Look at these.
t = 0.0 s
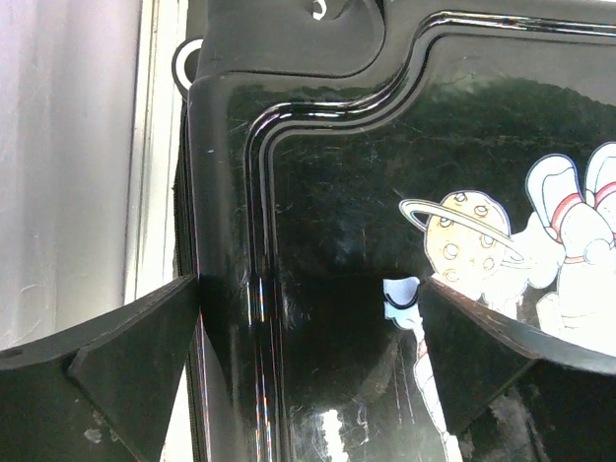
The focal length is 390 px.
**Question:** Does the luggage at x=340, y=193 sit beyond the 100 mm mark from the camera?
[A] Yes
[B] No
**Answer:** A

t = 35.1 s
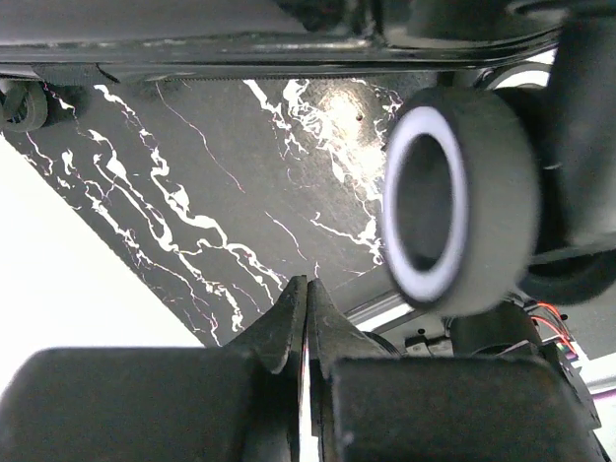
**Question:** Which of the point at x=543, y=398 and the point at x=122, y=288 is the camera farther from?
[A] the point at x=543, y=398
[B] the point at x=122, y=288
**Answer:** B

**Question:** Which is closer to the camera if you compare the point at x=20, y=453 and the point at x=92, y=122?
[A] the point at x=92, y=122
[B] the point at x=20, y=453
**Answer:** B

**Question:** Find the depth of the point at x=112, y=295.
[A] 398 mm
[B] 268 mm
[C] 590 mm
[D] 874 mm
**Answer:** A

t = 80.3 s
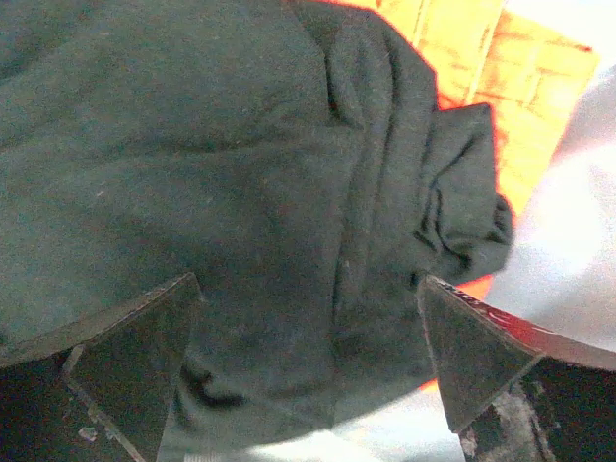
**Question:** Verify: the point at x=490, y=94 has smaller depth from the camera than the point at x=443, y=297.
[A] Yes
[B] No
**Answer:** B

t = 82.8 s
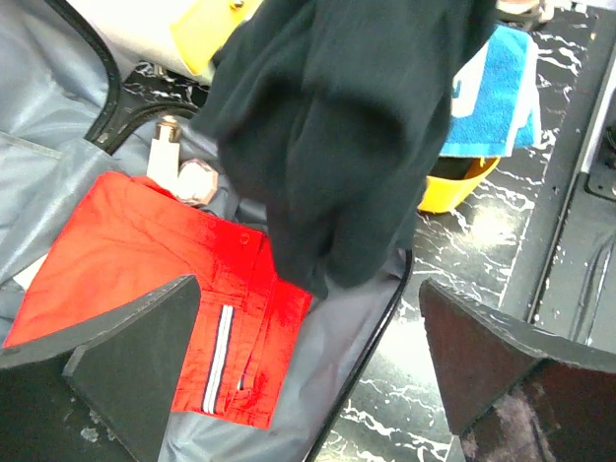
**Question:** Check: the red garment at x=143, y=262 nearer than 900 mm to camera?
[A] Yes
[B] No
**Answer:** A

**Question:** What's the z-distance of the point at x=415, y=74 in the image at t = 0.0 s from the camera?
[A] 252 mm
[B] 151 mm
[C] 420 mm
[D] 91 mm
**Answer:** B

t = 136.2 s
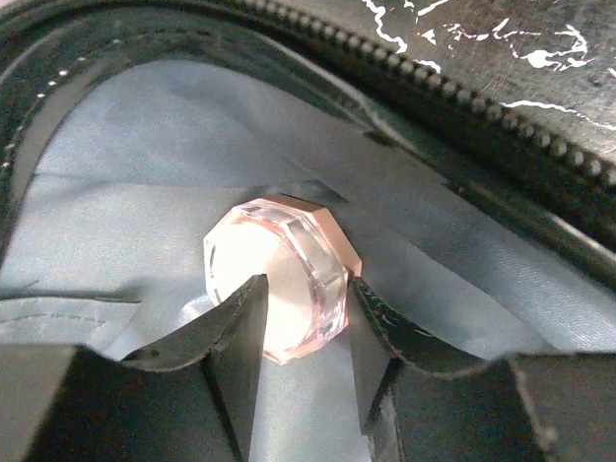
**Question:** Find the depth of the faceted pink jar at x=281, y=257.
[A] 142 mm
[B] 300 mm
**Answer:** A

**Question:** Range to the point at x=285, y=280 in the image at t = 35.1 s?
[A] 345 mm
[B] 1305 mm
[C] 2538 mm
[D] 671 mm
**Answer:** A

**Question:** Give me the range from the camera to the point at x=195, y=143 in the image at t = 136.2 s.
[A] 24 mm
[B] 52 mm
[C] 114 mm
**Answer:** C

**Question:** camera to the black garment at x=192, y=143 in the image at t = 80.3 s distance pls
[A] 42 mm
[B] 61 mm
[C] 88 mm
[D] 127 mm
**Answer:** D

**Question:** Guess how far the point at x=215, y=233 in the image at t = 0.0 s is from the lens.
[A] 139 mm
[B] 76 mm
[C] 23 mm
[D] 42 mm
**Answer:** A

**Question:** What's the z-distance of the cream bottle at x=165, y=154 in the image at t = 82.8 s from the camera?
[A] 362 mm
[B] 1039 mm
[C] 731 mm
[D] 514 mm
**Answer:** D

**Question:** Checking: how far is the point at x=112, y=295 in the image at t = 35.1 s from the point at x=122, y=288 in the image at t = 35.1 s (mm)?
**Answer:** 17 mm

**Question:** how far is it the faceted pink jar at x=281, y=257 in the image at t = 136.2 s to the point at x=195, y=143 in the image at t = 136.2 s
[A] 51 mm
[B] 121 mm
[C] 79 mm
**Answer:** A

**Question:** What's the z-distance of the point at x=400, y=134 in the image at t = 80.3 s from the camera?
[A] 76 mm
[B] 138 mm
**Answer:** B

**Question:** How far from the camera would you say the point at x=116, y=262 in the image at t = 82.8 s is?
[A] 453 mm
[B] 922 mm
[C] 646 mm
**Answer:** A

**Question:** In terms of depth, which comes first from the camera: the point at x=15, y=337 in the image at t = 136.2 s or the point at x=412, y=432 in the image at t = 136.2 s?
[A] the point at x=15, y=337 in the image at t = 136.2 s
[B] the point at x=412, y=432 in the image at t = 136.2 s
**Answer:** B

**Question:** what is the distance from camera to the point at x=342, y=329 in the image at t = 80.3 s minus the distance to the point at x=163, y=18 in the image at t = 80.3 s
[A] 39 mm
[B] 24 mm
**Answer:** A

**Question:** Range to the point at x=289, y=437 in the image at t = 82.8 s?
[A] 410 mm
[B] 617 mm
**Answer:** A

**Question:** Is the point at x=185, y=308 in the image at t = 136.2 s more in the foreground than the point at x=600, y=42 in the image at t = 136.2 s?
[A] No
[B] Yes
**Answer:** A

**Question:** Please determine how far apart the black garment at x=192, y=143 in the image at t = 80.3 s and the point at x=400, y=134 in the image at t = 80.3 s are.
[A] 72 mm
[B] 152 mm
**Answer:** A

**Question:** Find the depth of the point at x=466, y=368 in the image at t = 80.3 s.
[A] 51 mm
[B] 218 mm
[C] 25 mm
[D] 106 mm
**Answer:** D

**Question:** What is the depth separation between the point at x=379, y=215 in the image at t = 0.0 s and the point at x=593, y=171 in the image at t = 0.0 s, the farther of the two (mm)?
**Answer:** 23 mm

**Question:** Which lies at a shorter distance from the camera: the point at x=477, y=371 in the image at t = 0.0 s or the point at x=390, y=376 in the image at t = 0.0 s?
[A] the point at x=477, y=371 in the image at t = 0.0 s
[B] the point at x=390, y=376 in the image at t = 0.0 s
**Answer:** A

